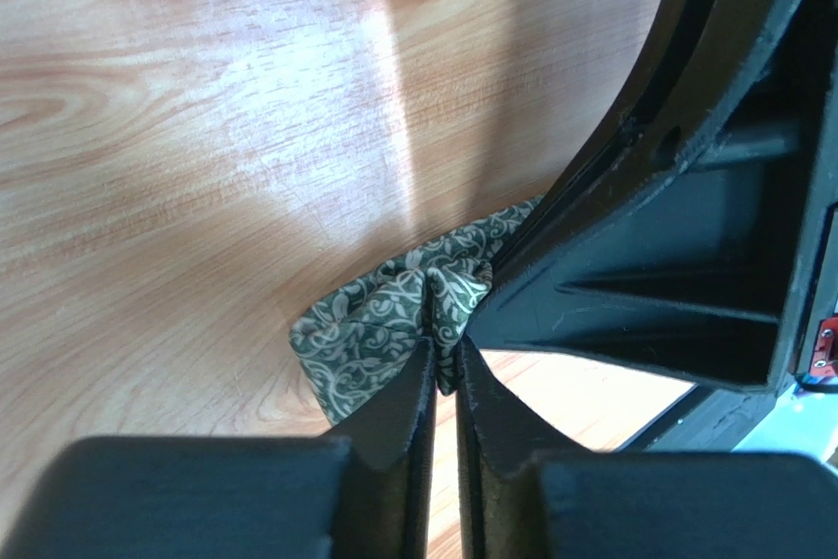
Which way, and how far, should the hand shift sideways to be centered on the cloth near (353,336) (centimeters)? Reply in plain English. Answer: Approximately 2.4 cm to the left.
